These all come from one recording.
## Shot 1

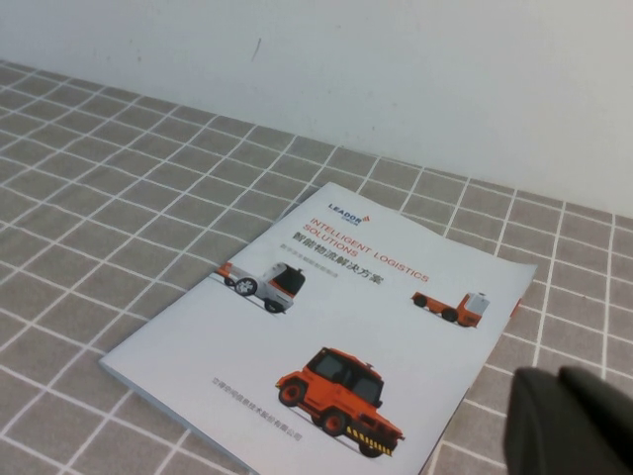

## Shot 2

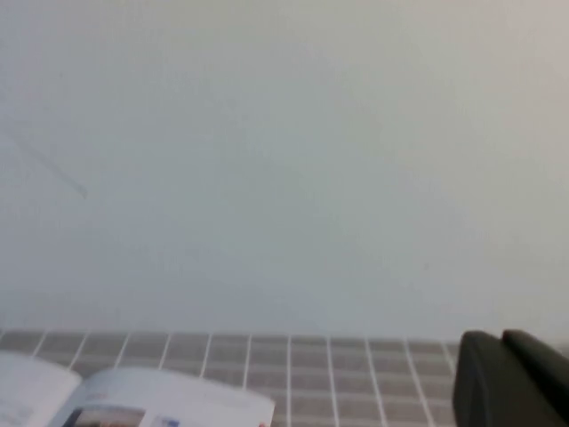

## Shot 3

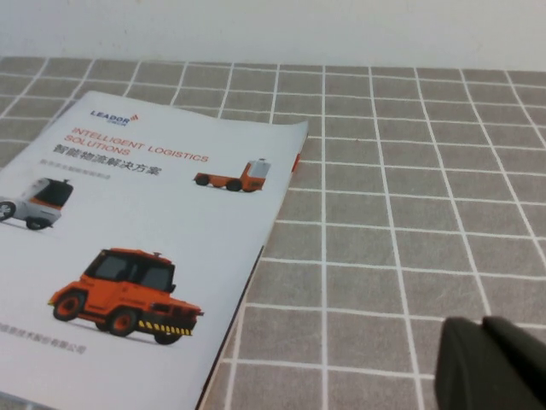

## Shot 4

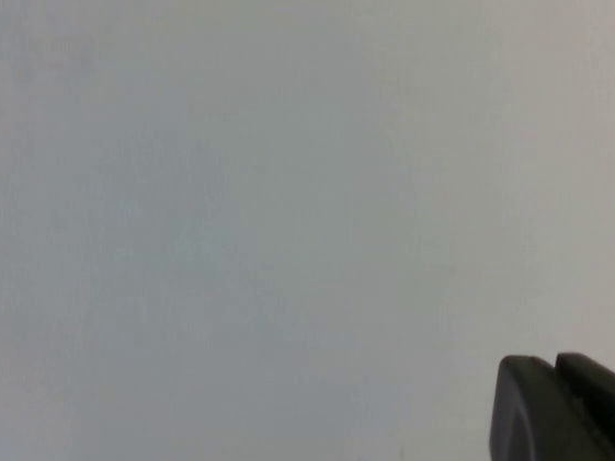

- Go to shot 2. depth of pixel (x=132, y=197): 59 centimeters.
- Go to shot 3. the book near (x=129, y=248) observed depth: 35 centimeters.
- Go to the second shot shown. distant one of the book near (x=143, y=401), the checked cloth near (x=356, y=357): The checked cloth.
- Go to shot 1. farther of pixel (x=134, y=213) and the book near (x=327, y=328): Pixel (x=134, y=213).
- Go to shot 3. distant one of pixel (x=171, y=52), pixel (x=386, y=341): Pixel (x=171, y=52).
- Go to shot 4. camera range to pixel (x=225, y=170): 57 centimeters.
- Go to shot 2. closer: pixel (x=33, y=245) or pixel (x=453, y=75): Pixel (x=453, y=75).
